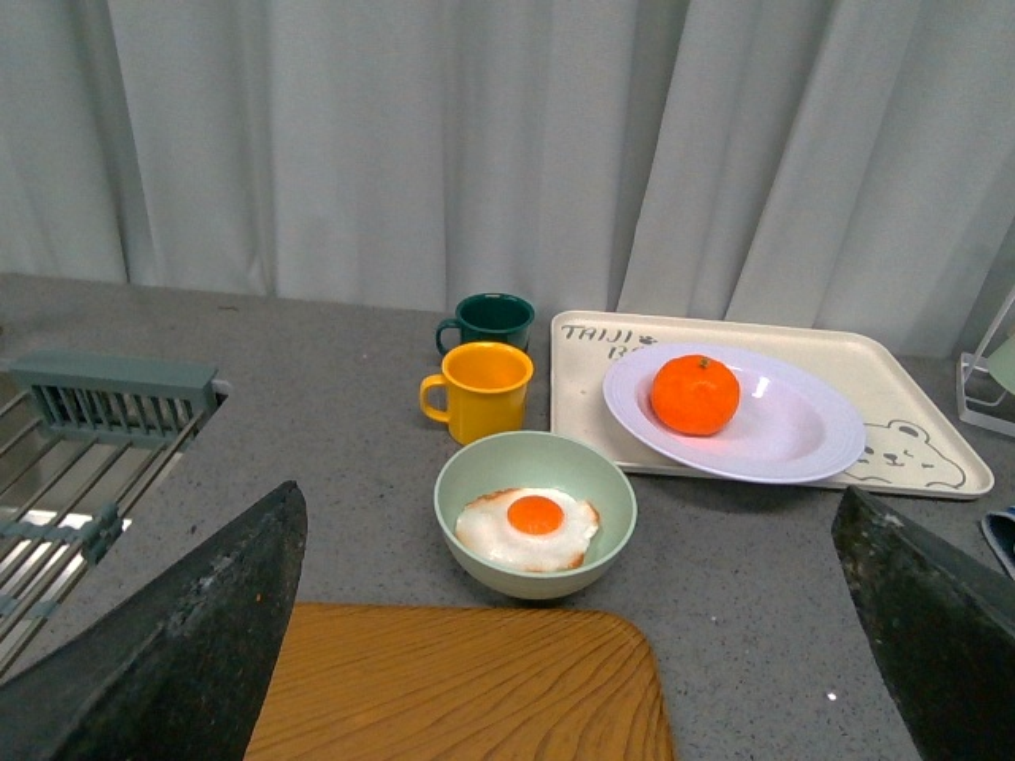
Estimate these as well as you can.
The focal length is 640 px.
> Before I do anything, I need to know how wide the orange at pixel (x=695, y=392) is. Give it in millimetres. A rough figure will do. Number only.
73
> How far does the camera sit from the brown wood-grained board at pixel (x=375, y=682)? Give it in millimetres. A rough figure will do. Number only.
352
> depth from camera for the pale green bowl
Give it in millimetres. A rough figure will do. Number only.
477
> Checking: how far is the pale green bowl at pixel (x=519, y=458) from the yellow mug at pixel (x=484, y=376)? Give it in millimetres. A rough figure will do. Number only.
109
